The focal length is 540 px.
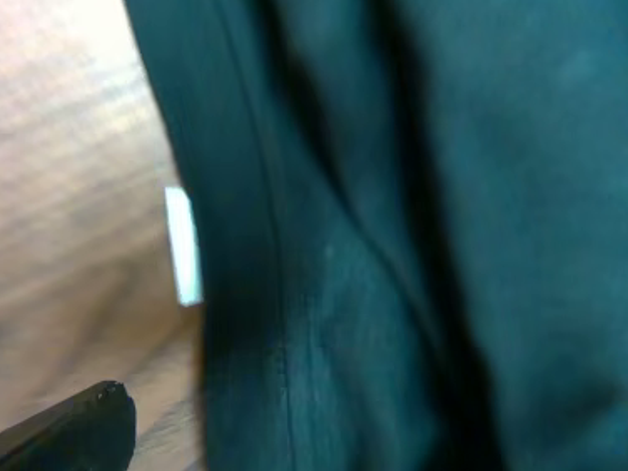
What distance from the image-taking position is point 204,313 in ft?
0.467

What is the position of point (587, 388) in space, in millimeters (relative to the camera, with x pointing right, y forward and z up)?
(78, 147, -44)

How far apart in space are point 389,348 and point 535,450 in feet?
0.172

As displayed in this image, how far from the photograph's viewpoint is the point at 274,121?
0.464 feet

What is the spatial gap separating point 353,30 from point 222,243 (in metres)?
0.064

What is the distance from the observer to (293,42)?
0.139 meters

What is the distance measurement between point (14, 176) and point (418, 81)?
3.98 inches

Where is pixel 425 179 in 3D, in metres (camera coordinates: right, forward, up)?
(0.030, 0.143, 0.015)

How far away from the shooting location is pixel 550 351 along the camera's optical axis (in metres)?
0.146

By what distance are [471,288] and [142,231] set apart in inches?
3.39

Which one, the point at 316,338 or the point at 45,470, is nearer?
the point at 45,470

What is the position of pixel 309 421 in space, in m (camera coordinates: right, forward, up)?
(-0.001, 0.144, -0.048)

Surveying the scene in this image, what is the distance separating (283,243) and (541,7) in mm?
96

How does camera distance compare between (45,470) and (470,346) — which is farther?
(470,346)

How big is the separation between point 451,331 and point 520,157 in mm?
52

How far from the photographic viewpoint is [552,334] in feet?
0.480

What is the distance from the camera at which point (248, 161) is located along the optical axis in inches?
5.58

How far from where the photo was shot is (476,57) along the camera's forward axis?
13.9cm

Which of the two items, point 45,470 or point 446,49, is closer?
point 45,470

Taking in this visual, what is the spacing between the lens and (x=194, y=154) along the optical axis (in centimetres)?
14.1

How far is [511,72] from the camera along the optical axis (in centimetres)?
14.1
